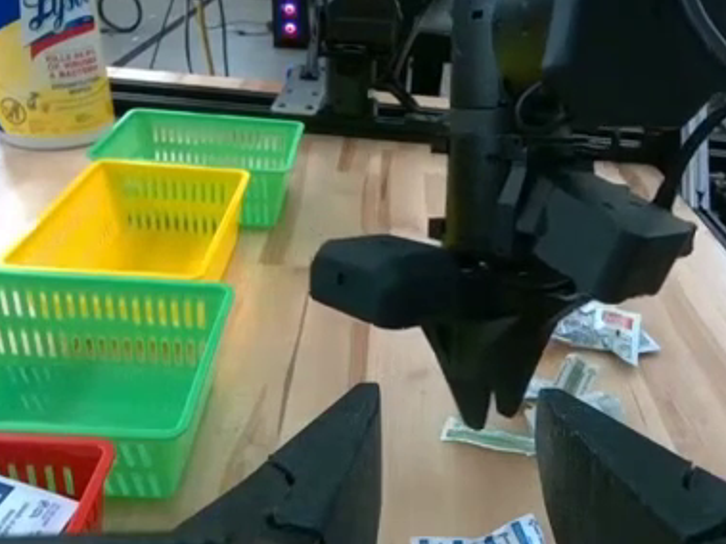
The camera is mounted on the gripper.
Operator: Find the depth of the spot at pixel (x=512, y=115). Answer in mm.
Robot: Depth: 260 mm.
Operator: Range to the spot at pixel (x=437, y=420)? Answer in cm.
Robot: The camera is 34.5 cm from the spot at pixel (x=437, y=420).
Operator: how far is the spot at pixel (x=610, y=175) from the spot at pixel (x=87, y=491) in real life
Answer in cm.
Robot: About 61.0 cm.
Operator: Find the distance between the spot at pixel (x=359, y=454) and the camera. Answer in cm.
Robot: Looks like 7.7 cm.
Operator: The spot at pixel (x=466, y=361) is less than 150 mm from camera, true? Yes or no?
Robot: No
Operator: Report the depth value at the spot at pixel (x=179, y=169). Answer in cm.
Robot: Around 47.2 cm.
